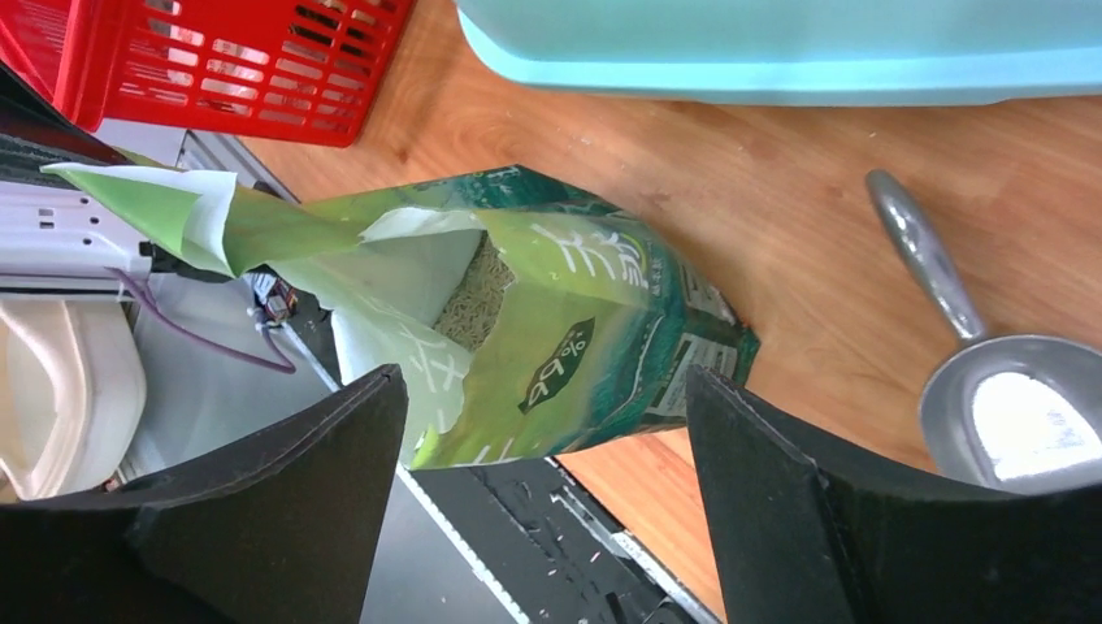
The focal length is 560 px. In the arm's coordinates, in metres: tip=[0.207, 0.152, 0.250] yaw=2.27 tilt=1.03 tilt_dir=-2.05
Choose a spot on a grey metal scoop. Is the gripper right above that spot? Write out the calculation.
Grey metal scoop: at (1011, 395)
Spot straight below the gripper: (724, 350)
Gap right in the picture ≈ 0.131 m
Gap up in the picture ≈ -0.021 m
Picture right, in the arm's axes = (cos(yaw), sin(yaw)) = (cos(2.27), sin(2.27)) = (-0.644, 0.765)
Picture up, in the arm's axes = (-sin(yaw), cos(yaw)) = (-0.765, -0.644)
Move = gap right · picture right + gap up · picture up = 0.131 · (-0.644, 0.765) + (-0.021) · (-0.765, -0.644) = (-0.068, 0.114) m
Goal = tip + move = (0.207, 0.152) + (-0.068, 0.114) = (0.139, 0.266) m
Distance to move = √((-0.068)² + 0.114²) = 0.133 m
Lined up (within 0.02 m)? 0.133 ≥ 0.02, so no
